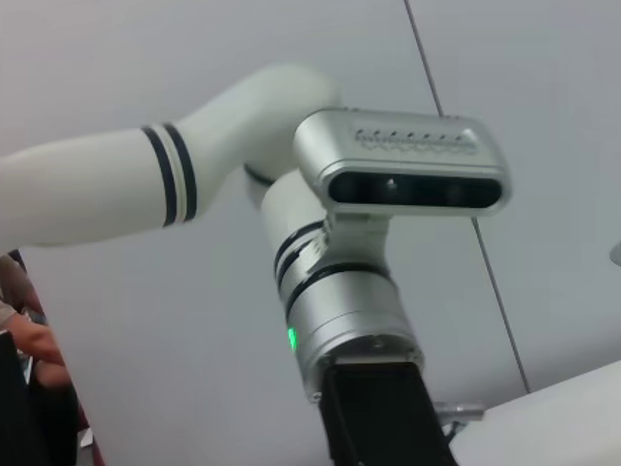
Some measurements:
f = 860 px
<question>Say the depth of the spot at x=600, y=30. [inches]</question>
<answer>30.0 in</answer>
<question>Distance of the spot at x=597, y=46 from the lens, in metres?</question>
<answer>0.764 m</answer>
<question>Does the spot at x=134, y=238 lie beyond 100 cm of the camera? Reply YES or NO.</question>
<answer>NO</answer>
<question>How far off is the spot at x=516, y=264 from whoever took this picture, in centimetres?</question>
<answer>80.4 cm</answer>
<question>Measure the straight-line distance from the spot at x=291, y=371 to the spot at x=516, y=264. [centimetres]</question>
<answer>23.4 cm</answer>
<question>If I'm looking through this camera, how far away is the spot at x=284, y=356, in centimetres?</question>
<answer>81.1 cm</answer>
